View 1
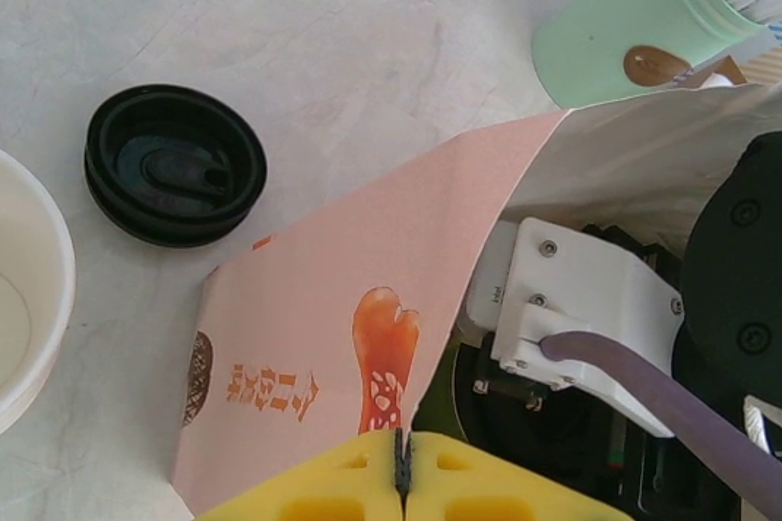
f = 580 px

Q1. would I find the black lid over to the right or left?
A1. left

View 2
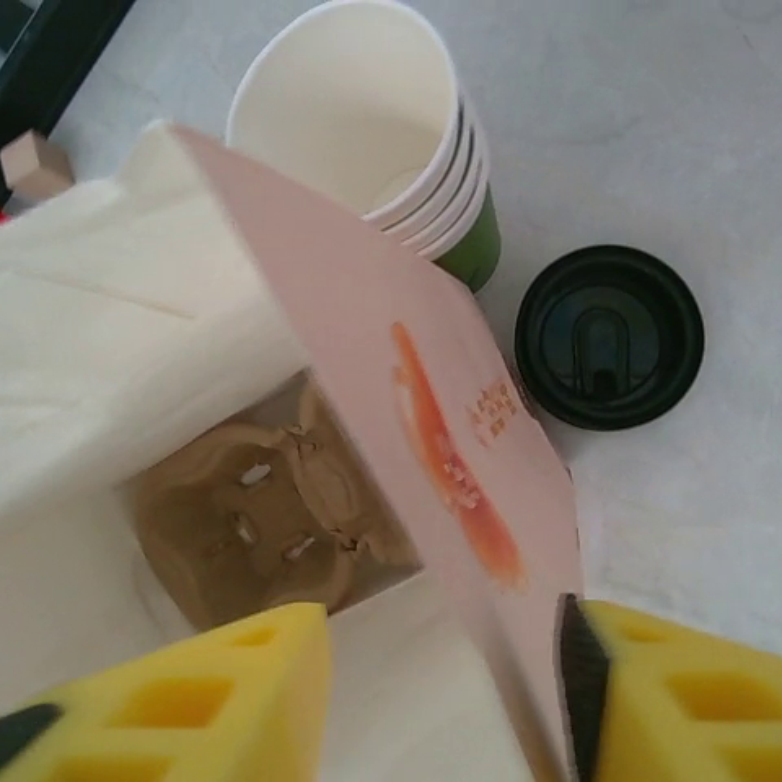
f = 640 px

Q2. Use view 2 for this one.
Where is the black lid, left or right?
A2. right

